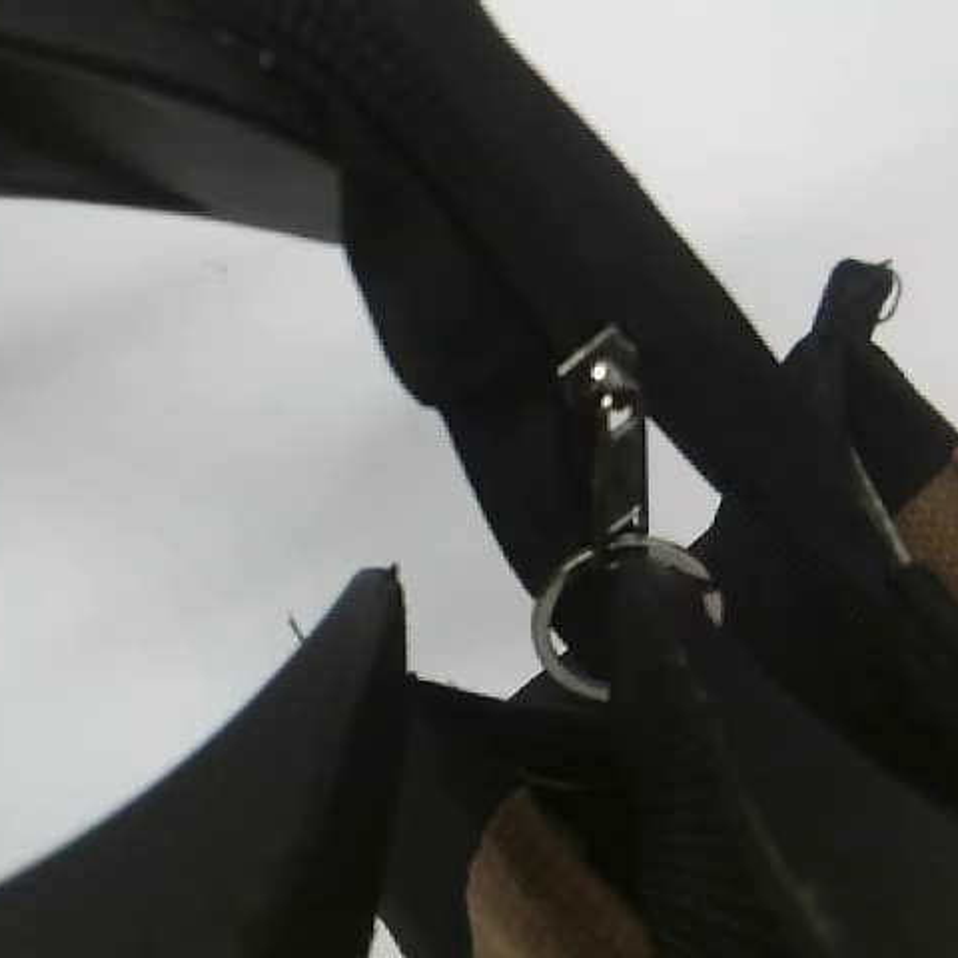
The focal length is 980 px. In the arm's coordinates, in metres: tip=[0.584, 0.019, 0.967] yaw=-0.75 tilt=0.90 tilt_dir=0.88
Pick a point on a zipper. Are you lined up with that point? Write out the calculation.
Zipper: pixel (619, 450)
Where the gripper would land if lowered vertically: (546, 827)
Error right in the picture: about 0.013 m
Error up in the picture: about 0.015 m
Picture right, in the arm's axes = (cos(yaw), sin(yaw)) = (cos(-0.75), sin(-0.75)) = (0.732, -0.682)
Picture up, in the arm's axes = (-sin(yaw), cos(yaw)) = (0.682, 0.732)
Move = error right * picture right + error up * picture up = 0.013 * (0.732, -0.682) + 0.015 * (0.682, 0.732) = (0.020, 0.002) m
Target = tip + move = (0.584, 0.019) + (0.020, 0.002) = (0.604, 0.021) m
Distance to move = sqrt(0.020^2 + 0.002^2) = 0.02010 m
Lined up (within 0.02 m)? 0.02010 >= 0.02, so no
